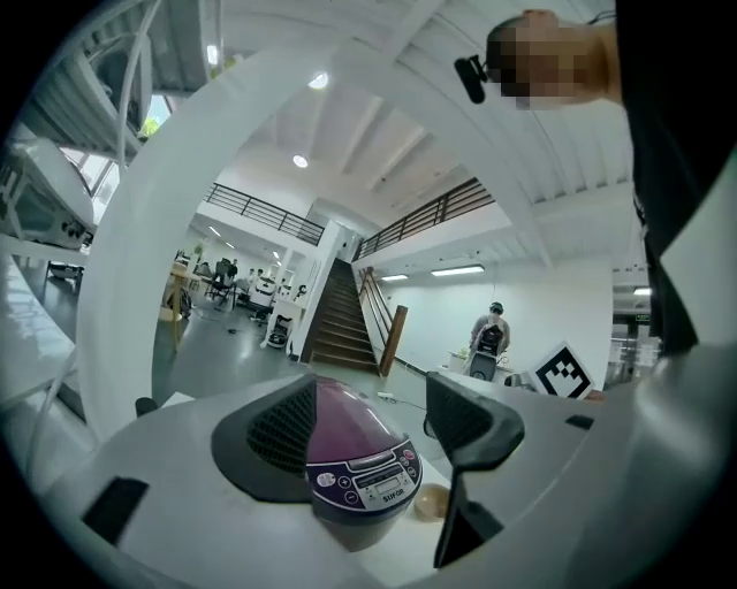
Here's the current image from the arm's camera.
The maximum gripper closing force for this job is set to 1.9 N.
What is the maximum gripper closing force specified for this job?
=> 1.9 N
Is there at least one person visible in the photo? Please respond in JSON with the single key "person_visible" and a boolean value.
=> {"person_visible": true}
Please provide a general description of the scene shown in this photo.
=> The photo is a wide-angle view of a bright indoor workspace with white walls, an upper level with railings and a flight of stairs. A kitchen appliance with a control panel stands on a light surface in the foreground, between two dark gripper jaws. Several people and pieces of equipment are visible in the background.
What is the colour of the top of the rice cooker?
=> Purple
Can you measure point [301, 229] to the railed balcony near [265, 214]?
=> 1.40 metres.
